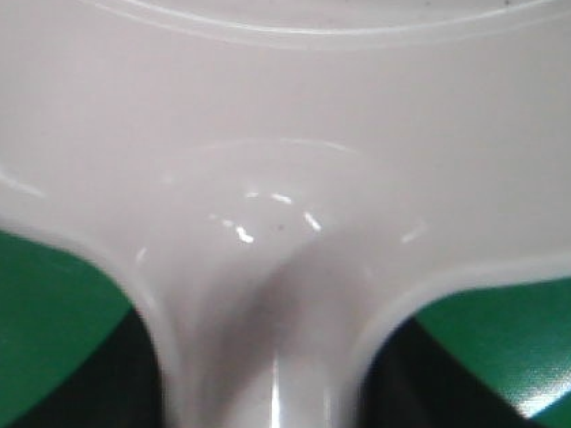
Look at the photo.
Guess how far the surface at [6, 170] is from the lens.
About 0.116 m.
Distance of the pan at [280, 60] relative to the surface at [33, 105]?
Best guess: 0.042 m.
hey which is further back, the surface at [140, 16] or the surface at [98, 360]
The surface at [140, 16], I'd say.
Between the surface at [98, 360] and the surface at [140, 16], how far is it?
My estimate is 0.060 m.
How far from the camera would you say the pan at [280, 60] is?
Its depth is about 0.116 m.
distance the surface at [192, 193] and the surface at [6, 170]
Close to 0.034 m.
